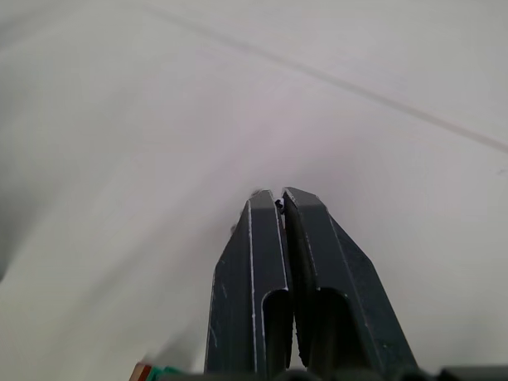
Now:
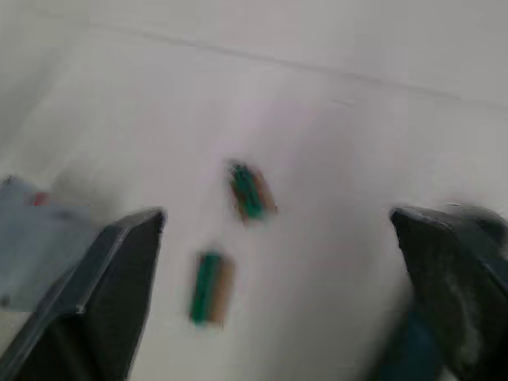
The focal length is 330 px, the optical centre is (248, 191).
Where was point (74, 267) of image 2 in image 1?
on the gripper
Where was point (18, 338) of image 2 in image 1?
on the gripper
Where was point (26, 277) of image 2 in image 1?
out of view
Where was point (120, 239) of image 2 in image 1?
on the gripper
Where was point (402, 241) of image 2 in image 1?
on the gripper
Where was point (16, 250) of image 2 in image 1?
out of view
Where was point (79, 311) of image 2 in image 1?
on the gripper
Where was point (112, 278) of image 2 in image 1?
on the gripper
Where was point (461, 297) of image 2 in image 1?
on the gripper
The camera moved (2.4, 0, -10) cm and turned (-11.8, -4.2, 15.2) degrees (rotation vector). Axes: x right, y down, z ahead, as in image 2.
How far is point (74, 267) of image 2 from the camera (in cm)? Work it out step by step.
Same point in image 1: it moves with the camera, so can't triangulate
Estimated depth ≈ 6.4 cm
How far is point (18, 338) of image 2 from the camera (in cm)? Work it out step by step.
Same point in image 1: it moves with the camera, so can't triangulate
Estimated depth ≈ 5.5 cm
